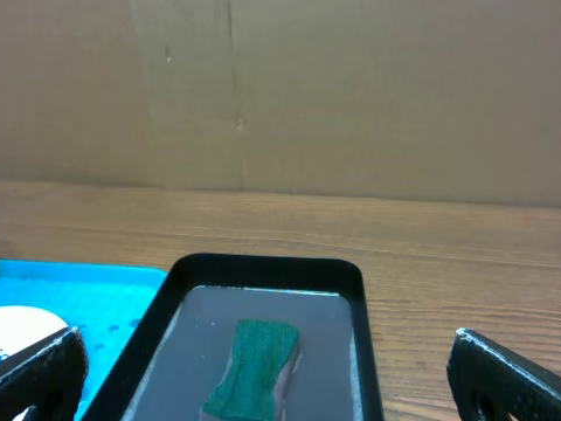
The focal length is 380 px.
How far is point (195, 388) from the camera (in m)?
0.293
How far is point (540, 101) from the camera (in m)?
0.502
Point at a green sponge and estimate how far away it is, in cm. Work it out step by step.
Location: (247, 398)
Opposite edges: (228, 367), (287, 383)
Apparent size = sqrt((287 - 228)^2 + (383 - 367)^2) = 61 px
Real size ≈ 4.5 cm
Distance = focal length * real size / apparent size = 380 * 4.5 / 61 = 28.0 cm
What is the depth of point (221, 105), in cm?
58.9
